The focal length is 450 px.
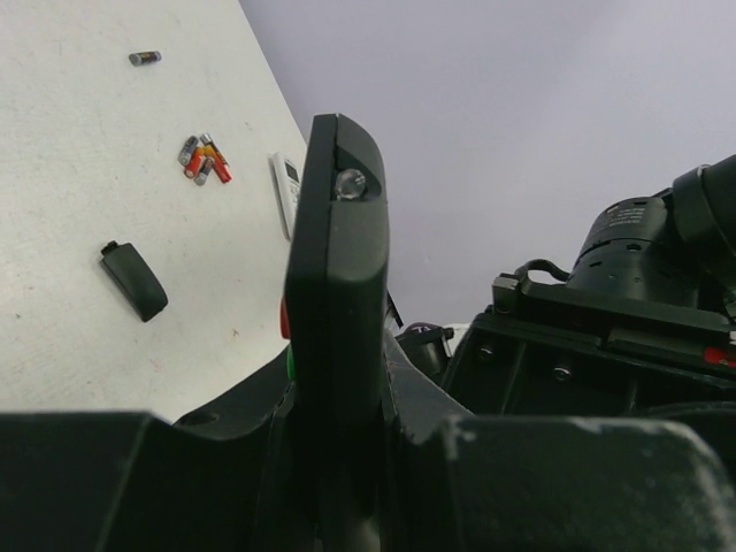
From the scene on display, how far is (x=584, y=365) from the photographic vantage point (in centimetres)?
16.0

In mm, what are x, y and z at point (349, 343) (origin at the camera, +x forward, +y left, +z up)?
(63, 2, -9)

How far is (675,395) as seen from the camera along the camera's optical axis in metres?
0.146

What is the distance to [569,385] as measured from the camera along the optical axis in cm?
16.6

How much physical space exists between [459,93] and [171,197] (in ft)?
1.678

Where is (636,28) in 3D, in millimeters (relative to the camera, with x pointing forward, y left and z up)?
(655, -397, 371)

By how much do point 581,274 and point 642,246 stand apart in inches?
1.17

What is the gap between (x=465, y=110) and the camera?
0.736 metres

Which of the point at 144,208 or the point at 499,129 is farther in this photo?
the point at 499,129

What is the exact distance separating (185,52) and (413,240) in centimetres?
46.2

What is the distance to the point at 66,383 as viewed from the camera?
26.4 cm

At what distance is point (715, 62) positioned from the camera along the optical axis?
2.130 feet

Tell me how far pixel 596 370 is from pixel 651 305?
0.102 ft

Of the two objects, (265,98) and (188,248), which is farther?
(265,98)

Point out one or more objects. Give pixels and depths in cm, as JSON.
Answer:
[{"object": "black battery cover", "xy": [135, 280], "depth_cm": 32.4}, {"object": "black remote control", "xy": [336, 263], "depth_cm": 5.7}]

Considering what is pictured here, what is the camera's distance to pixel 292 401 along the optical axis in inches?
3.29

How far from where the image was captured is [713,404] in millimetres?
138

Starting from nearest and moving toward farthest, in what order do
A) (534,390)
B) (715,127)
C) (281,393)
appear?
(281,393) → (534,390) → (715,127)
